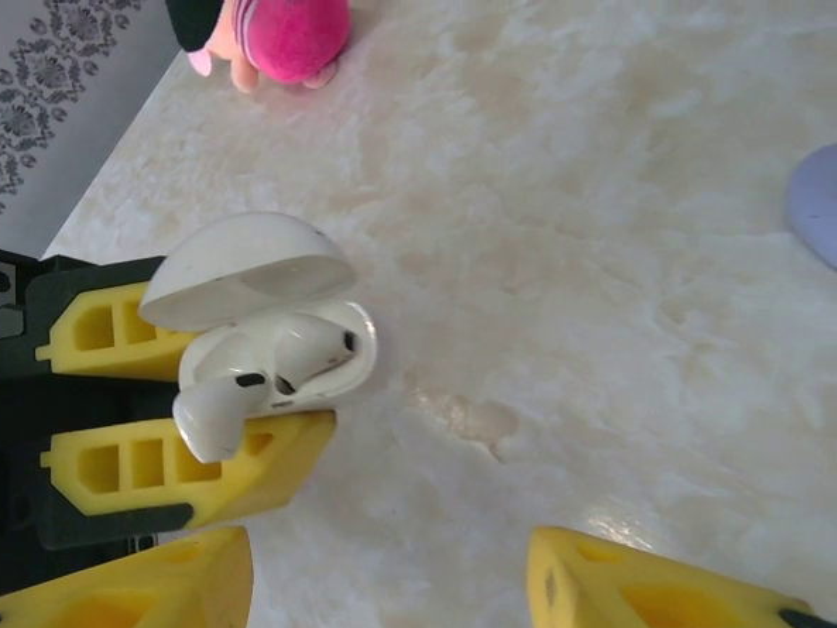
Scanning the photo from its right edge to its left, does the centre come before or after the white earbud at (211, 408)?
Before
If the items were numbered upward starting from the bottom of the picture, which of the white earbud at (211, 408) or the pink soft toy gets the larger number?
The pink soft toy
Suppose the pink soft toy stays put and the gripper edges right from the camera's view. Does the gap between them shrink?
No
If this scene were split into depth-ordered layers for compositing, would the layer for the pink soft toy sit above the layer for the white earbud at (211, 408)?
No
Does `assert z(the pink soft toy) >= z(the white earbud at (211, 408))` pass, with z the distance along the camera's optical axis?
Yes
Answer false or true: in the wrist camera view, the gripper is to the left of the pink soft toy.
False
